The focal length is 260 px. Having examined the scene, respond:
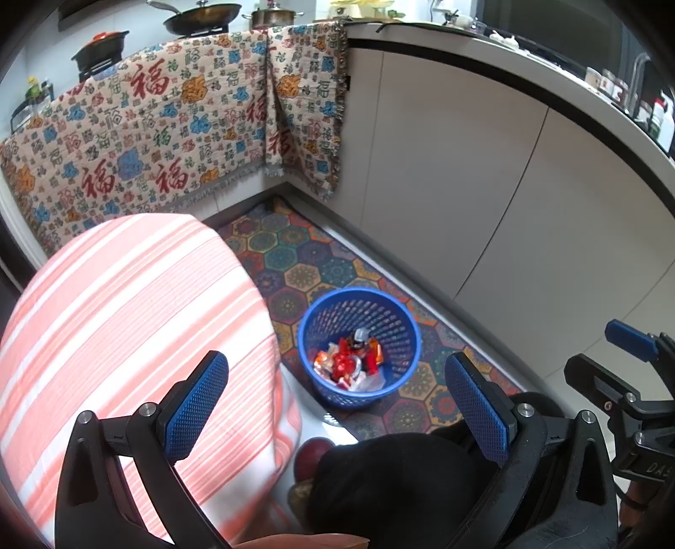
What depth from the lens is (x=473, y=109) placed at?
0.406 metres

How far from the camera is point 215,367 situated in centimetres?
9.7

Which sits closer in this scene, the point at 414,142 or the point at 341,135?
the point at 414,142

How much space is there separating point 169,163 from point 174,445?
938 mm

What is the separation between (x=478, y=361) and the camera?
66.6 cm

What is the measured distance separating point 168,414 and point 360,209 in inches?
34.78

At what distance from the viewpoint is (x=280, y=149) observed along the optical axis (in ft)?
2.968

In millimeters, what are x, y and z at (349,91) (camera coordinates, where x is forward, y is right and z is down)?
(641, 50, -589)

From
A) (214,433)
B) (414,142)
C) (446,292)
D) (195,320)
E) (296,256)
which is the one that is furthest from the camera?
(296,256)

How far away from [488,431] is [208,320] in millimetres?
287

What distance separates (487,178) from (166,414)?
62.5 cm

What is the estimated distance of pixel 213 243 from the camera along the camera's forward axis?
0.365 meters

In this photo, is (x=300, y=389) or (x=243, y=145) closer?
(x=300, y=389)

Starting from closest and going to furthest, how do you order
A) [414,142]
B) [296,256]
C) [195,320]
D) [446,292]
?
[195,320]
[414,142]
[446,292]
[296,256]

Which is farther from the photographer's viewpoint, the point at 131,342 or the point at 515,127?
the point at 515,127

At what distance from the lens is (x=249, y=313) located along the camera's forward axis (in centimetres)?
31.4

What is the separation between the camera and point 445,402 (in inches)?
23.58

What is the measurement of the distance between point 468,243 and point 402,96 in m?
0.409

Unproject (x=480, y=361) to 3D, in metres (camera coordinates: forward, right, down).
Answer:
(0.666, 0.430, 0.214)

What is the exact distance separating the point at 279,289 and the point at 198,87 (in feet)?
2.491

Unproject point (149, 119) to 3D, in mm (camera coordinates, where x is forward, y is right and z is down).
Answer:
(554, -563, -517)

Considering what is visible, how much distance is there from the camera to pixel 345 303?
2.000 ft

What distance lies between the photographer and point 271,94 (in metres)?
0.744
